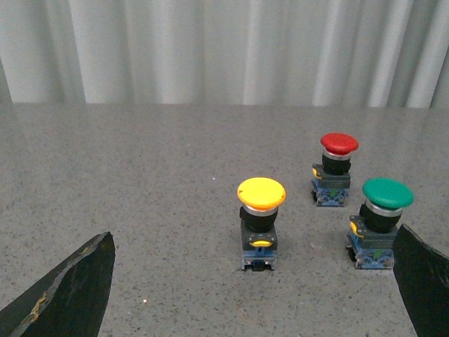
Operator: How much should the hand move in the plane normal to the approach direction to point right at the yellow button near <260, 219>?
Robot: right 0.025 metres / down 0.095 metres
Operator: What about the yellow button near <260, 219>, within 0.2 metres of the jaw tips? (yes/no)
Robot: yes
